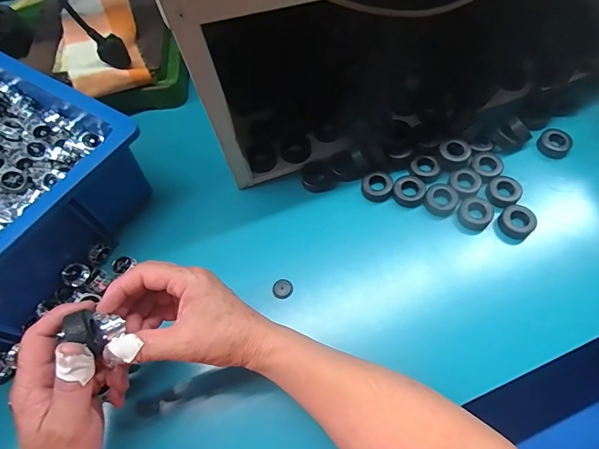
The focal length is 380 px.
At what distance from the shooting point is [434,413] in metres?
0.276

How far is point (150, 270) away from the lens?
0.309 m

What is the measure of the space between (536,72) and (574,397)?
497 millimetres

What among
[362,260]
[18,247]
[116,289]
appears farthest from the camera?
[362,260]

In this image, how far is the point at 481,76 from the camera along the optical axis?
487 mm

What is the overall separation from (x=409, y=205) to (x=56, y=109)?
438 mm

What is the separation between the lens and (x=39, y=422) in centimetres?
27.6

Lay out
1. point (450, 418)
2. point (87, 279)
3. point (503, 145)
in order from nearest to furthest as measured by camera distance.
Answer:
point (450, 418)
point (87, 279)
point (503, 145)

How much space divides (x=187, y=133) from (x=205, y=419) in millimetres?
383

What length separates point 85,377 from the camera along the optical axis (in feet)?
0.924

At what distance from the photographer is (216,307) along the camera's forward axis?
30.5 centimetres

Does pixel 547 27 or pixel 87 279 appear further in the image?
pixel 547 27

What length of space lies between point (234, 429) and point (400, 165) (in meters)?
0.340

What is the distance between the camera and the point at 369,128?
49.3cm

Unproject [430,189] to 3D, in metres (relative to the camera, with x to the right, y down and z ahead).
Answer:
(0.158, -0.042, 0.443)

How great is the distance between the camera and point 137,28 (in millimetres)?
561

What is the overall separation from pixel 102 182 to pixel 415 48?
1.368 ft

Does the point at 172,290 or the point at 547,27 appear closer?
the point at 172,290

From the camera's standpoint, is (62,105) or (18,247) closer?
(18,247)

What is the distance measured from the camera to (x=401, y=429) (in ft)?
0.916

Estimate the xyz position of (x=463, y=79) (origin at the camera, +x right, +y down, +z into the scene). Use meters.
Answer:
(0.218, -0.192, 0.487)

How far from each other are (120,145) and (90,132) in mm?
76

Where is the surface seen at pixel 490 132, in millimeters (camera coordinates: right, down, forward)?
(242, -116, 465)
